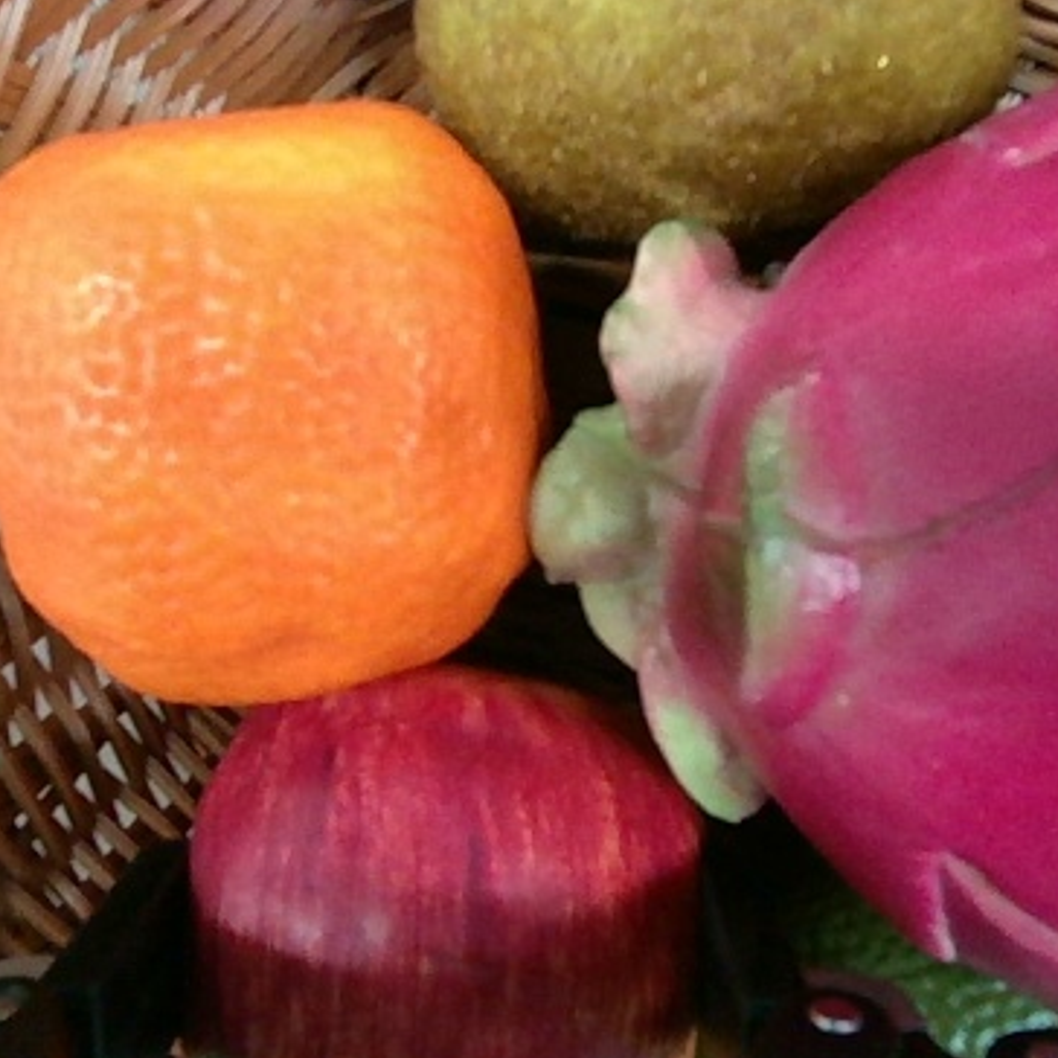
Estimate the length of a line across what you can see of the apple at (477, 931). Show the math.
True size ≈ 5.9 cm
Edge pixels: (196, 923), (696, 938)
Size in pixels = √((696 − 196)² + (938 − 923)²) = 500 px
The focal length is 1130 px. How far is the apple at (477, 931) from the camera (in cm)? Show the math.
Depth = focal length × true size ÷ size in pixels = 1130 × 5.9 ÷ 500 = 13.3 cm
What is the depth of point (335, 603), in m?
0.118
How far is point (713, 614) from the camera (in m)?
0.112
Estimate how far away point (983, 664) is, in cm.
9.2
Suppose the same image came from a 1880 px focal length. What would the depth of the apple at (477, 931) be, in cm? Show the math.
Depth = focal length × true size ÷ size in pixels = 1880 × 5.9 ÷ 500 = 22.2 cm
